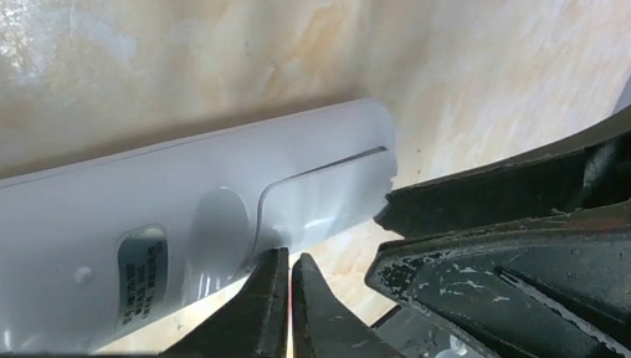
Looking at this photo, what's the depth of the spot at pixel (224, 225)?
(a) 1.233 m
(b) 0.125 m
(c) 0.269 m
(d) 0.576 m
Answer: (b) 0.125 m
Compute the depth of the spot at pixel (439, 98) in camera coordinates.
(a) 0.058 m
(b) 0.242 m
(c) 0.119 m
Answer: (b) 0.242 m
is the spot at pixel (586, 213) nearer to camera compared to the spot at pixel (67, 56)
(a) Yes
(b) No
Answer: (b) No
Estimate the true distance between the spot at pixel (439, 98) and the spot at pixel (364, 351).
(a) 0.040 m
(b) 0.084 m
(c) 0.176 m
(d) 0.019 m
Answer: (c) 0.176 m
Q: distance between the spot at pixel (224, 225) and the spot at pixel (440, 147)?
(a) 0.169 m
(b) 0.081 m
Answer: (a) 0.169 m
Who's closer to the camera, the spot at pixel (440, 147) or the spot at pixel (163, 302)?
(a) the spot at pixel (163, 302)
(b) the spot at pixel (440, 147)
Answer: (a) the spot at pixel (163, 302)
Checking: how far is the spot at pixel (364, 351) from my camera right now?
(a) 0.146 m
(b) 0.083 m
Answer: (b) 0.083 m
